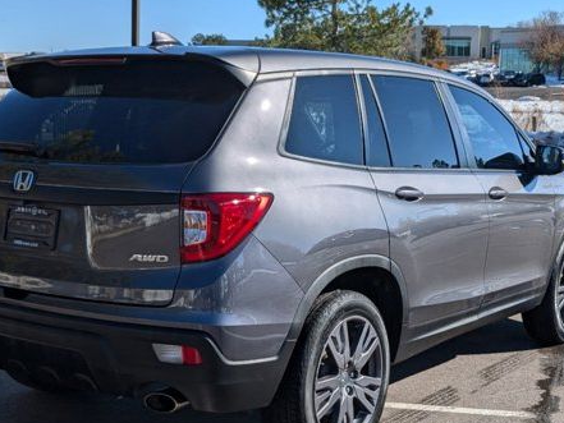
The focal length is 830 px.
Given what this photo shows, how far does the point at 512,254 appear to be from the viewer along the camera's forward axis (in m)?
5.07

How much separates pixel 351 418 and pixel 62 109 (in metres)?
1.92

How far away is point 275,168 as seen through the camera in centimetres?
342

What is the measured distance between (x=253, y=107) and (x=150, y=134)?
44 centimetres

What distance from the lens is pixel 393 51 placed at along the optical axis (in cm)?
2345

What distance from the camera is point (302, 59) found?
3878mm

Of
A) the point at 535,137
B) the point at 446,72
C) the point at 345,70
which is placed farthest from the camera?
the point at 535,137

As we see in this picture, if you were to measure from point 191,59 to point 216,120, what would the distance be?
33 centimetres

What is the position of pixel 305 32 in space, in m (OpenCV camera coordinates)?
(0.63, -4.89, 22.91)

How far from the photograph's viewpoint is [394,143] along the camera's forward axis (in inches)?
166

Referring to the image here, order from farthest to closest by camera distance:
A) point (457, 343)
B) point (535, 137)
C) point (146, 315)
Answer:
point (535, 137) → point (457, 343) → point (146, 315)

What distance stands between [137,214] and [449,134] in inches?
85.5

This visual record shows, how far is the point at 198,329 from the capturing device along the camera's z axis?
10.3 ft

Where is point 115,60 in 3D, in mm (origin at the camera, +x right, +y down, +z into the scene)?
(-719, -652, 3621)

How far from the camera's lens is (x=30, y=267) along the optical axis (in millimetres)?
3390

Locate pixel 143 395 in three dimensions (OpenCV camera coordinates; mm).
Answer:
(-546, 728, 3272)

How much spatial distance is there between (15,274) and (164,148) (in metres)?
0.81

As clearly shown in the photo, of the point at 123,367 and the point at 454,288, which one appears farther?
the point at 454,288

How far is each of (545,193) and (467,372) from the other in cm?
127

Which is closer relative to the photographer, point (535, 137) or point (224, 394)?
point (224, 394)

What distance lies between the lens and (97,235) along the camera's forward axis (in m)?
3.26

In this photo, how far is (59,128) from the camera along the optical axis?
3.59 meters
